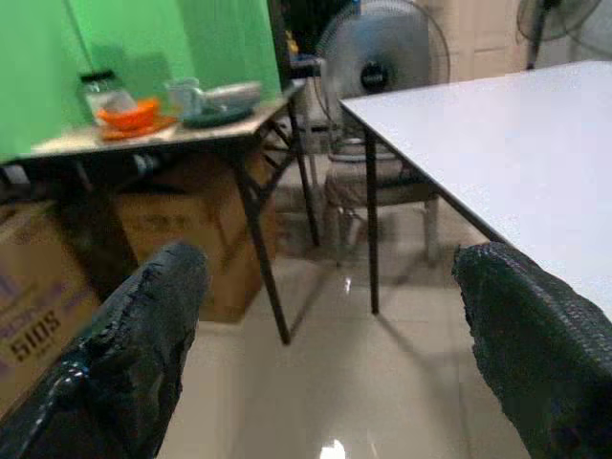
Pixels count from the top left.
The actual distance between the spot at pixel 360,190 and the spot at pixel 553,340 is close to 1177 mm.
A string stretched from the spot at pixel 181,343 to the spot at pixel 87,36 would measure 1351 mm.
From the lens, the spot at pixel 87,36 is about 1134 mm away.
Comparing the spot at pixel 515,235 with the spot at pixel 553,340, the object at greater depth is the spot at pixel 515,235.
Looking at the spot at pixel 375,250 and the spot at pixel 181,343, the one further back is the spot at pixel 375,250.
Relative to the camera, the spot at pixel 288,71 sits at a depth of 1173 mm.
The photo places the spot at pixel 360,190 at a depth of 1227 mm.
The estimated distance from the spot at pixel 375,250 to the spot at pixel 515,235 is 709 mm.
